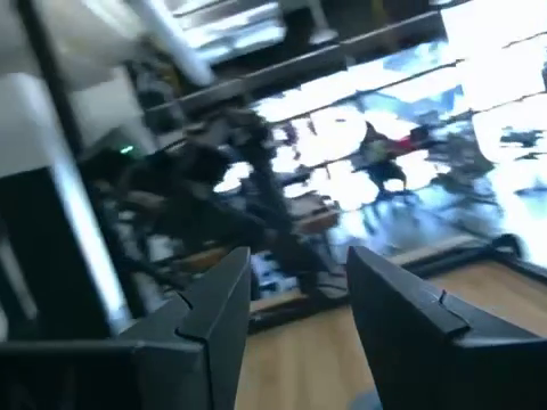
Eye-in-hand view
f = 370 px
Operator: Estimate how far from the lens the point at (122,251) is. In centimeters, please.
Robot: 76.9 centimeters
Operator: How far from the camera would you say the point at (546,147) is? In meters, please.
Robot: 3.558 meters
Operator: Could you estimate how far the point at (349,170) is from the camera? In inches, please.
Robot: 156.1 inches
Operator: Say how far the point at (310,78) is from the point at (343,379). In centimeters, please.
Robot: 389.6 centimeters
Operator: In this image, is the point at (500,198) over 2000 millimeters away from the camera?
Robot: yep
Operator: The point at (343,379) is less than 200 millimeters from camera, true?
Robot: nope
